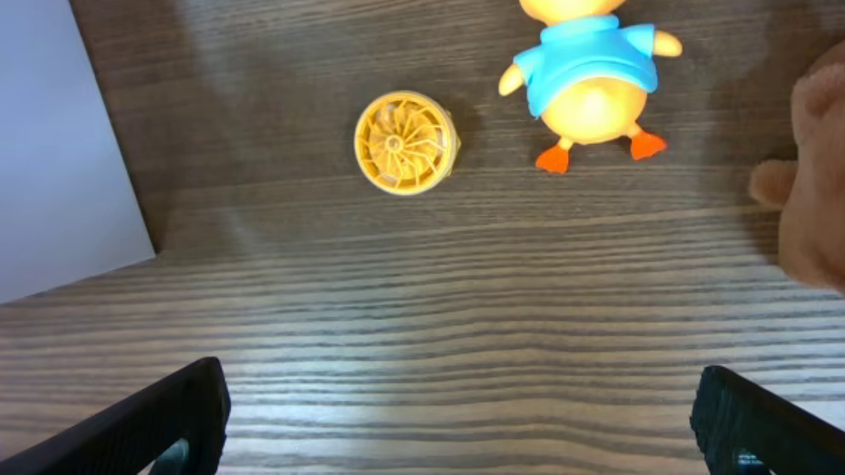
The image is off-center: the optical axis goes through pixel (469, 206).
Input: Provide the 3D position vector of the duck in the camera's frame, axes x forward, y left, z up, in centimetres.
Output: (19.5, -4.8, 5.4)
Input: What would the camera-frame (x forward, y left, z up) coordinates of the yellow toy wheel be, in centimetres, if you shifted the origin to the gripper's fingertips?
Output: (14.3, 3.1, 7.1)
